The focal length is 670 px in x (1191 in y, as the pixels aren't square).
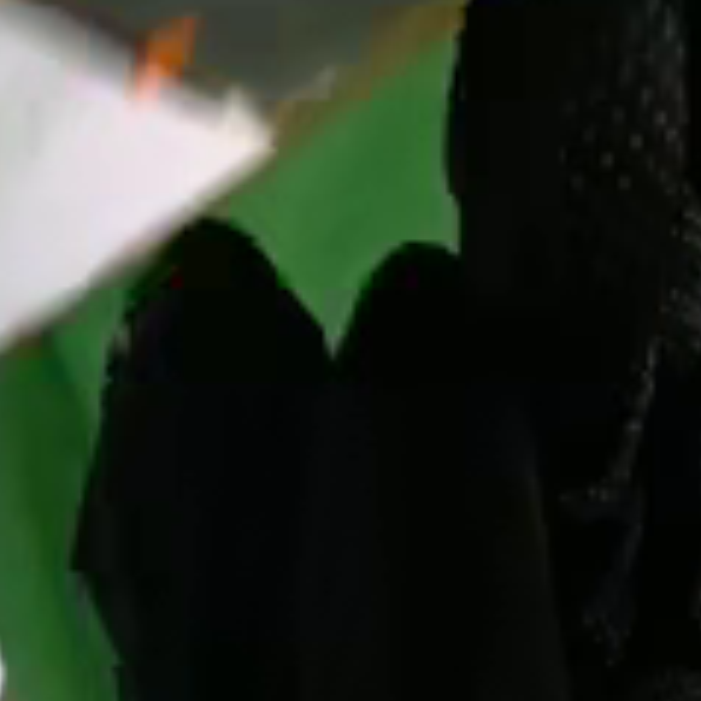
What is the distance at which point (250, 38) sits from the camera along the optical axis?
0.739 feet

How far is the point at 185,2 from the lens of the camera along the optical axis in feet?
0.592

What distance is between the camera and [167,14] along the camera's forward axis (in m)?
0.181

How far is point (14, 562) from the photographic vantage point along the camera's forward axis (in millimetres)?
1434

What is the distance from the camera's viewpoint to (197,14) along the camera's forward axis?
0.626ft

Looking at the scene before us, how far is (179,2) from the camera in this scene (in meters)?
0.179

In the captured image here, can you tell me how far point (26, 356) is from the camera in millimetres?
1453

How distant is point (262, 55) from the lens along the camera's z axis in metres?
0.250

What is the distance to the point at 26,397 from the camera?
145.2 centimetres
